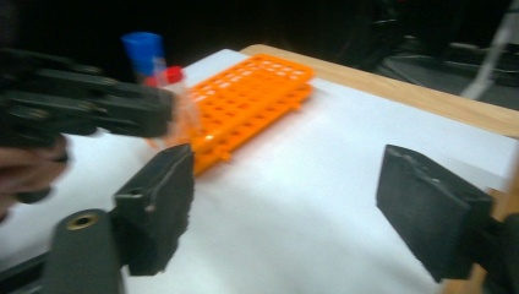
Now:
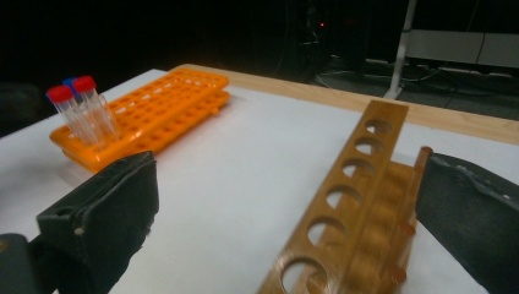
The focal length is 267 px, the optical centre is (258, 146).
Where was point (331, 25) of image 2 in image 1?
[412, 1]
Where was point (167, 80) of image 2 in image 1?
[246, 66]
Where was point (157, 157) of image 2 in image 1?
[234, 154]
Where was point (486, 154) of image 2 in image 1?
out of view
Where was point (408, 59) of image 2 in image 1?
[509, 46]
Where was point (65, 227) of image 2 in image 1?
on the gripper
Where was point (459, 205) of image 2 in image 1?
on the gripper
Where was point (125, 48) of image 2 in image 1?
[193, 21]
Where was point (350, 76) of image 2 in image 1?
[427, 62]
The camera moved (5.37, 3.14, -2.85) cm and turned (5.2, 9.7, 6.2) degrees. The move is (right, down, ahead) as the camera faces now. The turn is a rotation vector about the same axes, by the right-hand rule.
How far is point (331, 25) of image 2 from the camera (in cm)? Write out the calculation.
Same point in image 1: (412, 1)
Lens distortion: small
With the camera's turn undone = (412, 1) rotated by (-5.2, -9.7, -6.2) degrees = (339, 28)
Shift in x = 339 - 331 = 8 px, too small to triangulate
Depth by eye ~ 194.7 cm
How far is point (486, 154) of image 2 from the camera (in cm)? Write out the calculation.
Same point in image 1: out of view, so can't triangulate
Depth by eye ~ 30.5 cm
